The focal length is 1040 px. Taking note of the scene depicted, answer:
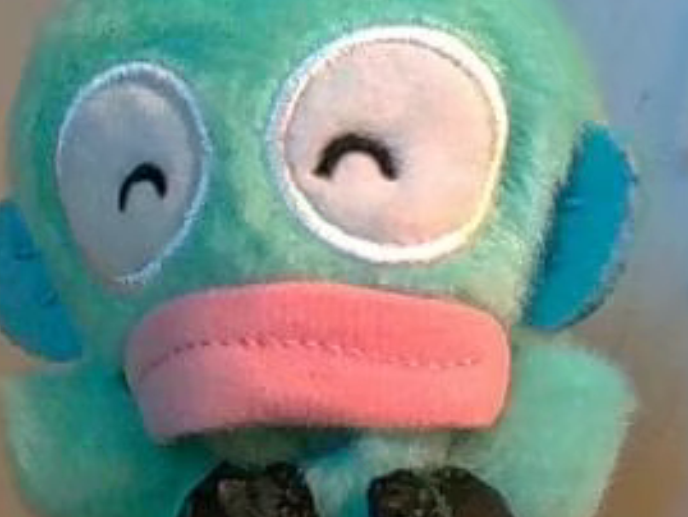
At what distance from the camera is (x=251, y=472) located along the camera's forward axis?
0.305 feet

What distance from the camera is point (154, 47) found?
107mm

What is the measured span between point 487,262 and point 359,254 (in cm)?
1.4

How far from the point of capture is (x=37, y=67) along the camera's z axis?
116 mm

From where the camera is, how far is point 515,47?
0.109 metres

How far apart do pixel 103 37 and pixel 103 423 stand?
0.135ft

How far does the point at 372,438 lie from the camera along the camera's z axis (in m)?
0.095

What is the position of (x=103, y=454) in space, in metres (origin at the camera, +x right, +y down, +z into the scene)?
(-0.025, 0.021, 0.107)

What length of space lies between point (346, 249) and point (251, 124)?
1.5 cm

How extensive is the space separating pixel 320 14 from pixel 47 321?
4.9 cm

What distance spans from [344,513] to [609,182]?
0.047 meters

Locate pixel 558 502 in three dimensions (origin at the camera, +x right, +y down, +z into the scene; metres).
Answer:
(0.022, 0.026, 0.110)

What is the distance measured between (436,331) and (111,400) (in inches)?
1.41

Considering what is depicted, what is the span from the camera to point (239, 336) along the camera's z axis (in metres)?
0.095

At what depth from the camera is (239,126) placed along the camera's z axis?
0.101 meters

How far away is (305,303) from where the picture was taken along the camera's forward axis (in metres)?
0.096

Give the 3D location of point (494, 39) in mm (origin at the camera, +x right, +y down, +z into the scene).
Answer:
(15, -22, 108)

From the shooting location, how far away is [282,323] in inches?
3.75
